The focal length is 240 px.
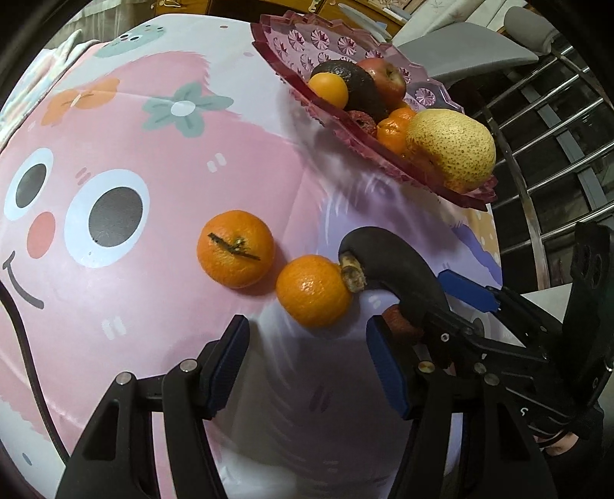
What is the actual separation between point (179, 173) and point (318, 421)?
18.3 cm

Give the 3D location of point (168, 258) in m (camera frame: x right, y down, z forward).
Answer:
(-0.078, -0.001, 0.118)

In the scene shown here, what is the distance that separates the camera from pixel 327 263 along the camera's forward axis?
0.115m

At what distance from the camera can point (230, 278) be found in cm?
10.6

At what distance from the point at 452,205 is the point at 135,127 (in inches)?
13.14

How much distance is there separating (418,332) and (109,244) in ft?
0.664

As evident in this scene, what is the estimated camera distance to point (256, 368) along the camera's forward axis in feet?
0.398

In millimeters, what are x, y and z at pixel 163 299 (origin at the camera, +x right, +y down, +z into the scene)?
(-78, 21, 112)

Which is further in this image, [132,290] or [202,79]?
[202,79]

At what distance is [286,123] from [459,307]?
240 mm

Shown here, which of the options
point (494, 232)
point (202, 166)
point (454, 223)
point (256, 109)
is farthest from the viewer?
point (494, 232)

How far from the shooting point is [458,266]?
0.707 ft

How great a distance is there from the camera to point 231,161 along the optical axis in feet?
0.486

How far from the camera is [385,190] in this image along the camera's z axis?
198 mm

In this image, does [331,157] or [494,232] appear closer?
[331,157]

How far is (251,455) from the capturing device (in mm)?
103

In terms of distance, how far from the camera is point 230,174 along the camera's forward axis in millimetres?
145

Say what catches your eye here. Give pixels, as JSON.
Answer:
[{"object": "grey chair", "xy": [460, 42]}, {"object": "metal railing", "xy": [556, 127]}]
